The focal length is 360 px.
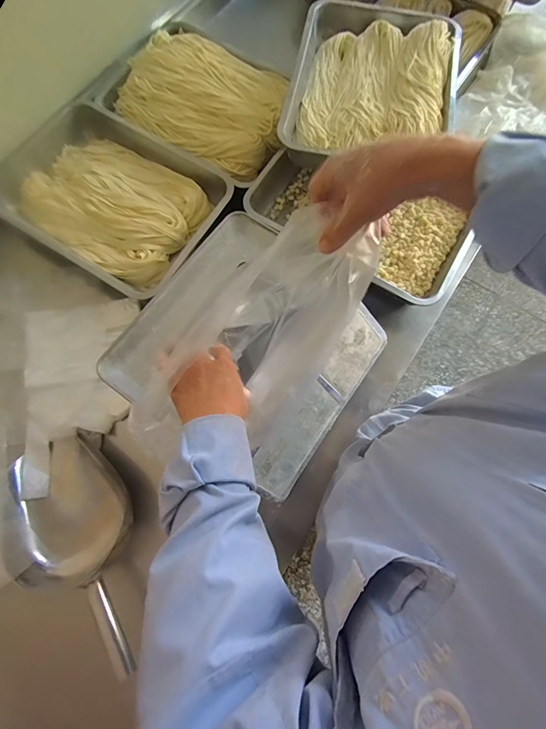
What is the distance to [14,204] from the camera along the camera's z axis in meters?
0.675

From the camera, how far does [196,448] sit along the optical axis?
1.032 ft

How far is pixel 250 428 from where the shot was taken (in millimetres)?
503

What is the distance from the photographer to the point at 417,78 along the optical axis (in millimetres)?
633

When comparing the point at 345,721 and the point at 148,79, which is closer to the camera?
the point at 345,721

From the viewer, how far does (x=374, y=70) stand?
672 mm

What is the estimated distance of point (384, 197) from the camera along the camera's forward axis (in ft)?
0.964

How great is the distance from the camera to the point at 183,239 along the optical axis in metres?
0.663

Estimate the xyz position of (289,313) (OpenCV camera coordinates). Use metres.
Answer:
(0.019, -0.058, 0.409)

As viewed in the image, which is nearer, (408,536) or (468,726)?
(468,726)

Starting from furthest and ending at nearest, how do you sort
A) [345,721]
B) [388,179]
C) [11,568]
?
[11,568]
[388,179]
[345,721]

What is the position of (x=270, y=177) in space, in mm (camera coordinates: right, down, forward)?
(-5, -353, 677)

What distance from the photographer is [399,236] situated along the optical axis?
2.199ft

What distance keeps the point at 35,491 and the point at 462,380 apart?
146.6cm

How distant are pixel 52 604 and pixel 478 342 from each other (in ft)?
5.127

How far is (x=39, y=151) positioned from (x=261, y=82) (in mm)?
448

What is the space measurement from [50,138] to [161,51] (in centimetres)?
27.3

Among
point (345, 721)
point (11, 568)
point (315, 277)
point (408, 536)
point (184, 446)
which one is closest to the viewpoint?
point (345, 721)

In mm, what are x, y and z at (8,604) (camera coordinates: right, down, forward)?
(-419, 379, 567)

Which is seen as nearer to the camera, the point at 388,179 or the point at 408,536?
the point at 408,536

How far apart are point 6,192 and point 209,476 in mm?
717

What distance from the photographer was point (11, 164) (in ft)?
2.210

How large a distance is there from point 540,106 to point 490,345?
913mm
